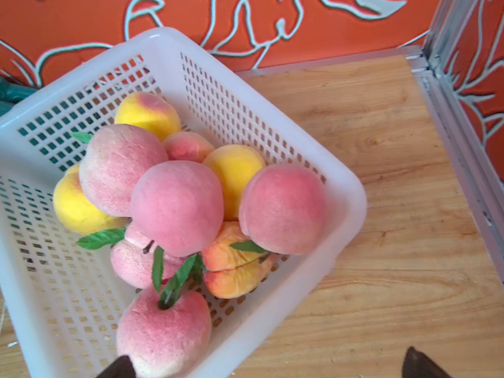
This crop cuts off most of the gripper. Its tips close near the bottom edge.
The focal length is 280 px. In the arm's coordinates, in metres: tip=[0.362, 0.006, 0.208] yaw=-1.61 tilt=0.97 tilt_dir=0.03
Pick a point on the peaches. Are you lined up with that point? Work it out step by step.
Peaches: at (178, 208)
Where the gripper would land if it went straight down: (292, 374)
Gap right in the picture ≈ -0.078 m
Gap up in the picture ≈ 0.099 m
Picture right, in the arm's axes = (cos(yaw), sin(yaw)) = (cos(-1.61), sin(-1.61)) = (-0.039, -0.999)
Picture up, in the arm's axes = (-sin(yaw), cos(yaw)) = (0.999, -0.039)
Move = gap right × picture right + gap up × picture up = -0.078 × (-0.039, -0.999) + 0.099 × (0.999, -0.039) = (0.102, 0.074) m
New position = tip + move = (0.362, 0.006) + (0.102, 0.074) = (0.464, 0.080) m
Distance to move = √(0.102² + 0.074²) = 0.126 m
Lined up (within 0.02 m)? 0.126 ≥ 0.02, so no
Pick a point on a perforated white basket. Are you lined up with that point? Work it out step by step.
Perforated white basket: at (161, 34)
Where the gripper would land if it went straight down: (292, 374)
Gap right in the picture ≈ -0.151 m
Gap up in the picture ≈ 0.345 m
Picture right, in the arm's axes = (cos(yaw), sin(yaw)) = (cos(-1.61), sin(-1.61)) = (-0.039, -0.999)
Picture up, in the arm's axes = (-sin(yaw), cos(yaw)) = (0.999, -0.039)
Move = gap right × picture right + gap up × picture up = -0.151 × (-0.039, -0.999) + 0.345 × (0.999, -0.039) = (0.351, 0.137) m
New position = tip + move = (0.362, 0.006) + (0.351, 0.137) = (0.713, 0.143) m
Distance to move = √(0.351² + 0.137²) = 0.377 m
Lined up (within 0.02 m)? 0.377 ≥ 0.02, so no
